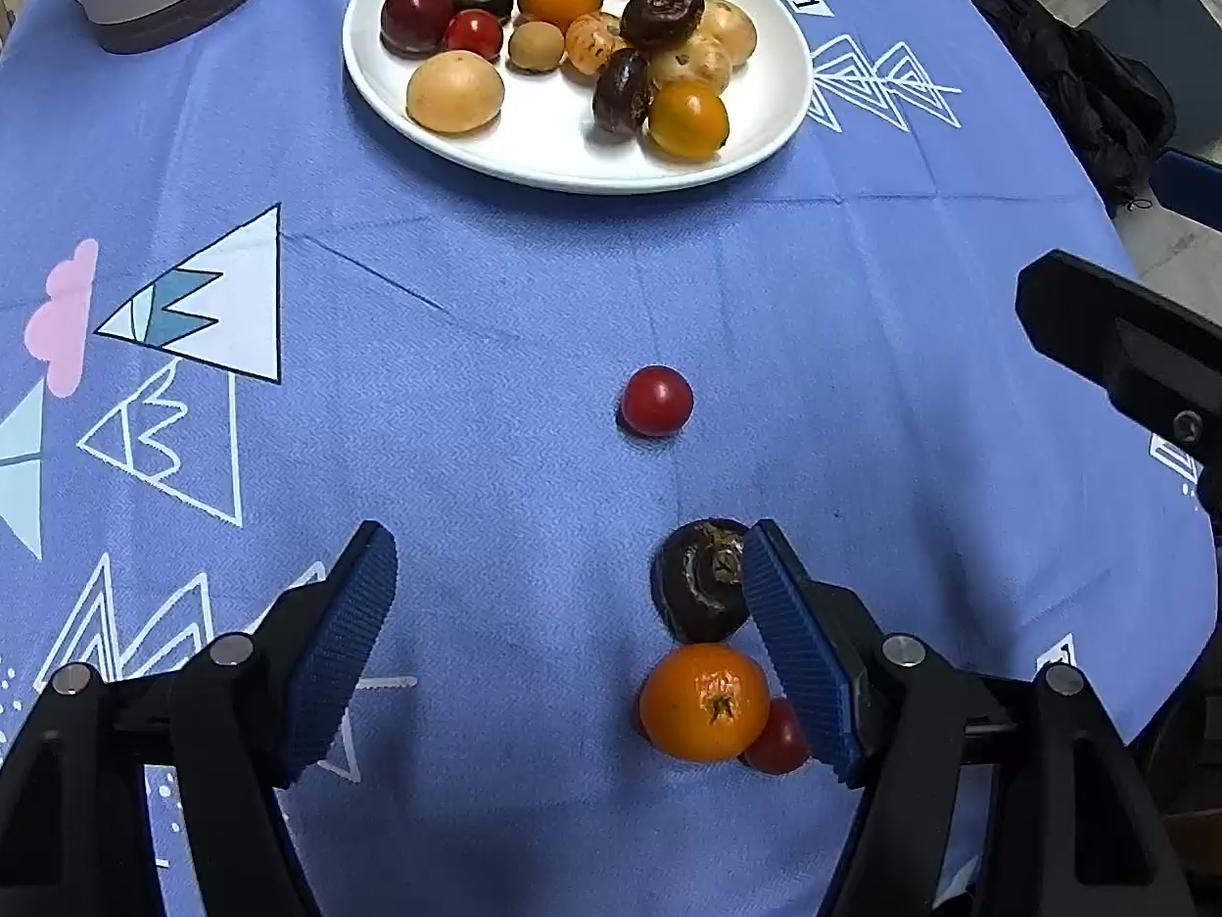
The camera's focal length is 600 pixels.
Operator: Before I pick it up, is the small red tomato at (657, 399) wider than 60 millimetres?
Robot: no
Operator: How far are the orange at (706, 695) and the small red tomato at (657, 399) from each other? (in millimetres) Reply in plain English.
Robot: My estimate is 109 millimetres.
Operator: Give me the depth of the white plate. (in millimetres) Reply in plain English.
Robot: Roughly 276 millimetres.
